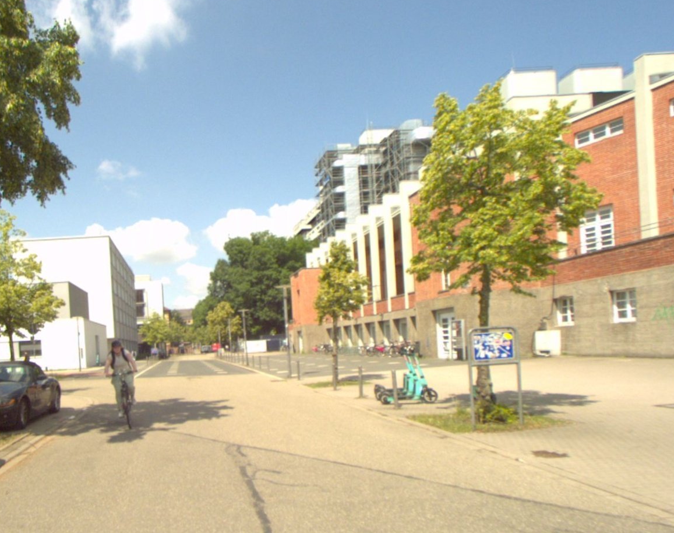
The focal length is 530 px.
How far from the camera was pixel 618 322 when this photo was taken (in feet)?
76.0

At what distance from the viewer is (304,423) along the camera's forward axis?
10858 mm

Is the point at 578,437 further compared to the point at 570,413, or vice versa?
the point at 570,413

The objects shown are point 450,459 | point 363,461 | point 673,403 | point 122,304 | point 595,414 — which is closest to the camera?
point 363,461

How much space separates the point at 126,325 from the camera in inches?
2827

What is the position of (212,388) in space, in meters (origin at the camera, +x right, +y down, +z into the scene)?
(-4.79, 4.56, 19.46)

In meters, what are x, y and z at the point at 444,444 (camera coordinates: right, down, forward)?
(1.53, 2.73, 8.51)

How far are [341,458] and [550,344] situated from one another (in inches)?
786

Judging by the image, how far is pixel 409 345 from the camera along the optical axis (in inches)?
1314

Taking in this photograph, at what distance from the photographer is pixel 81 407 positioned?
42.3ft

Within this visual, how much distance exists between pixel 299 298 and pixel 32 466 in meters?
54.4

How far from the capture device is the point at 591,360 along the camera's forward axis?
24.0 meters

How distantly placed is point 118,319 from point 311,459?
62.1 metres

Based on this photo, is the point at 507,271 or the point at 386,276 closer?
the point at 507,271

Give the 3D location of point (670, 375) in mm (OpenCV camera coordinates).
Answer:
(8539, 3123, 17062)

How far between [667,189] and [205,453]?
2267 centimetres

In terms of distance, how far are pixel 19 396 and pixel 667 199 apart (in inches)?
962

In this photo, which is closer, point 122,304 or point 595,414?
point 595,414

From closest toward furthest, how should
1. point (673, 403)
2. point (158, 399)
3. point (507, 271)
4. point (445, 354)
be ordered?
point (507, 271), point (673, 403), point (158, 399), point (445, 354)

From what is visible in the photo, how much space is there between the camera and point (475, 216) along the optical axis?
33.4 ft

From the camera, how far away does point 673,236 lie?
2463 centimetres

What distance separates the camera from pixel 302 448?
26.9 feet

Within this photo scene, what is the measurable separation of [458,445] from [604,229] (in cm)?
2189
